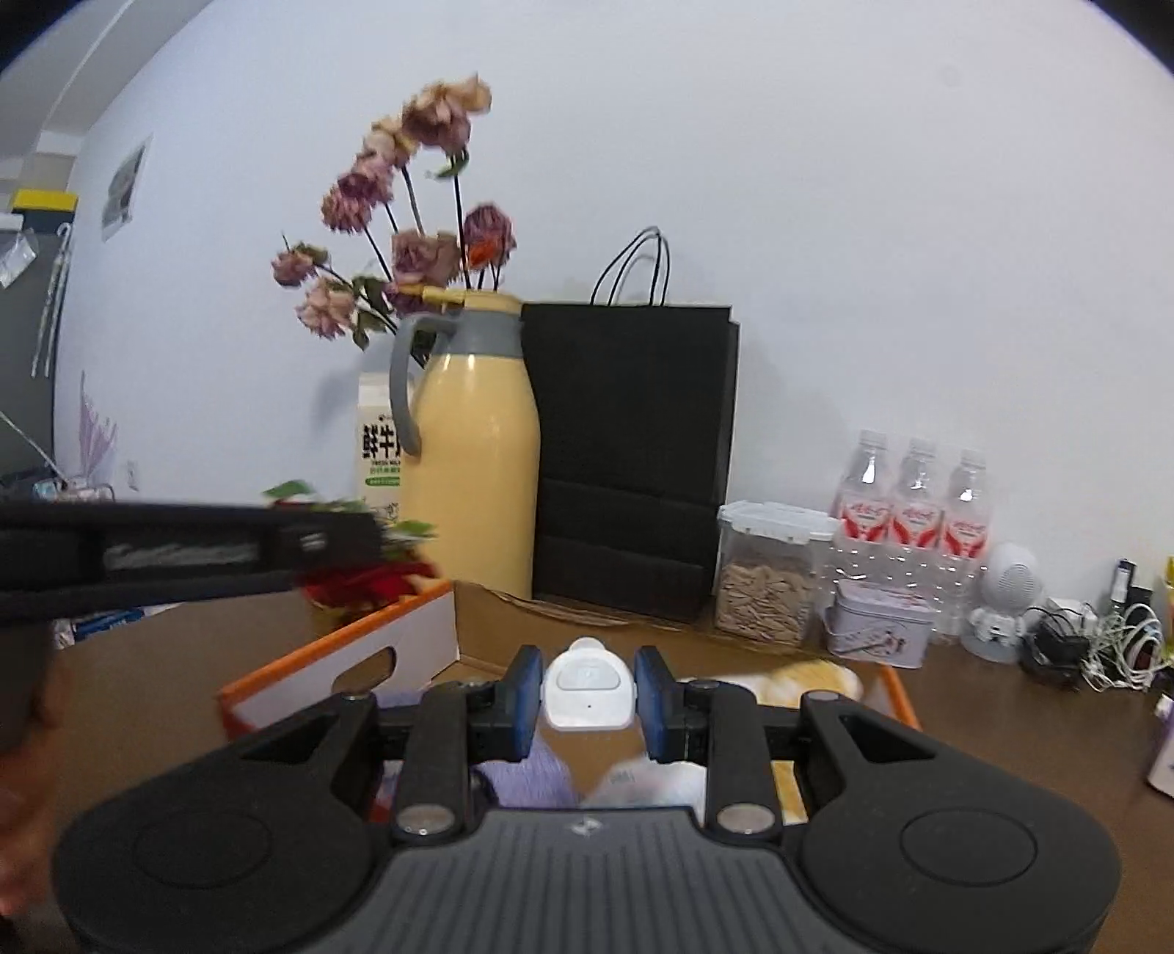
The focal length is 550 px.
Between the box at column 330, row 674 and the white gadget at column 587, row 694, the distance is 8.7 in.
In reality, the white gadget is 0.8 in wide.
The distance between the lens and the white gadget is 4.9 in.
